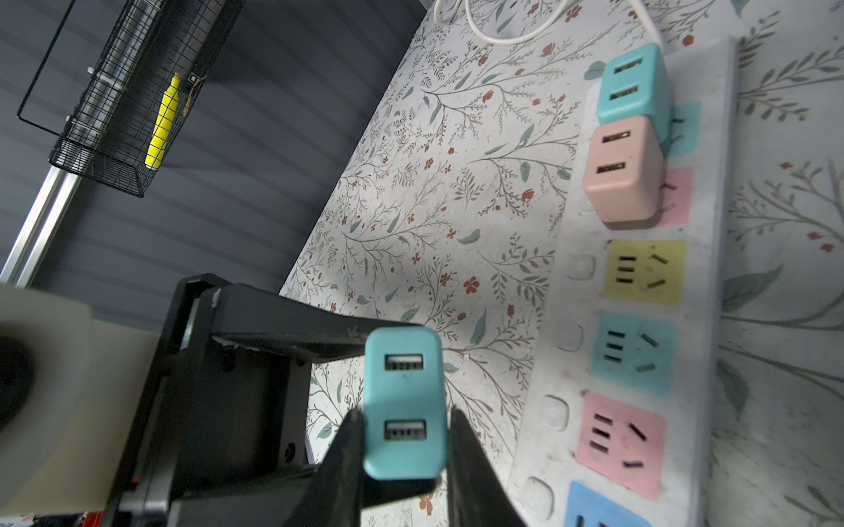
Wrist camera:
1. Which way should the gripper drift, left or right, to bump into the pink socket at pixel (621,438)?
right
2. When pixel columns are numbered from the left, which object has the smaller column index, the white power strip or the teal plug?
the teal plug
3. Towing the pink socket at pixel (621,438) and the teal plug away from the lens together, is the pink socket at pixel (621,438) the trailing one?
no
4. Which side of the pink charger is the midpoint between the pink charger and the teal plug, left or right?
left
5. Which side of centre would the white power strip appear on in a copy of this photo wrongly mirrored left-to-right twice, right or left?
right
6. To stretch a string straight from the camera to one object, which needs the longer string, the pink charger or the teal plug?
the pink charger
